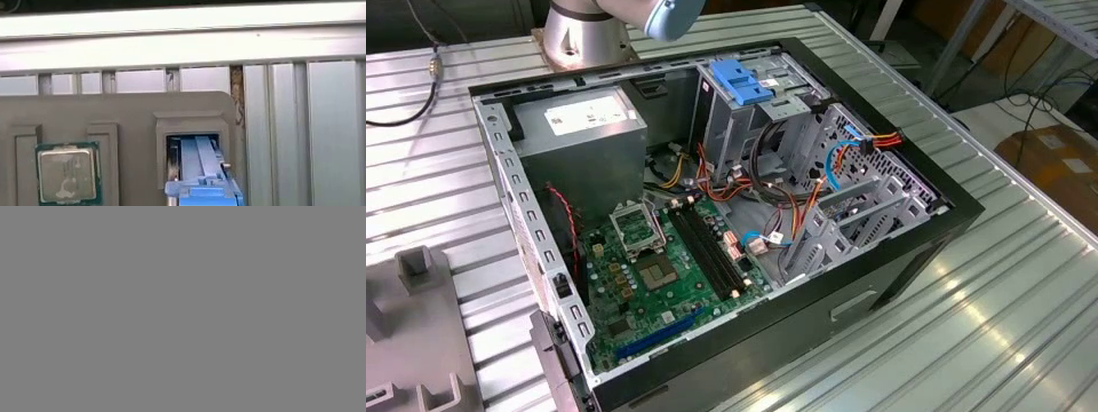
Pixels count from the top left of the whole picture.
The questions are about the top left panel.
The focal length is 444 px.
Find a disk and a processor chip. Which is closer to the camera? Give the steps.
Disk: at (193, 157), depth ≈ 19.6 cm
Processor chip: at (66, 174), depth ≈ 25.6 cm
Comparison: 19.6 < 25.6
Answer: disk
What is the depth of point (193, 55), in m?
0.28
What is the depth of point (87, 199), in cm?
25.7
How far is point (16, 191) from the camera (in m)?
0.26
